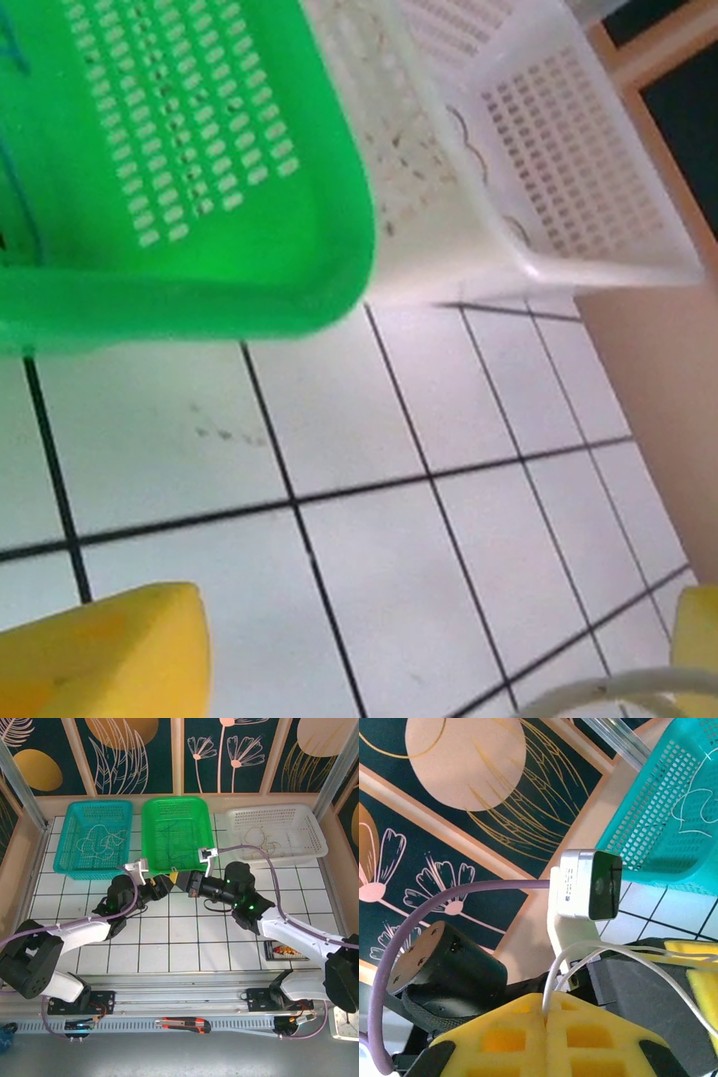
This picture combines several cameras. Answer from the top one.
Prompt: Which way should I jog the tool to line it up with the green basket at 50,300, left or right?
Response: left

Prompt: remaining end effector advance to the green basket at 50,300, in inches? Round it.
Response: Close to 3 in.

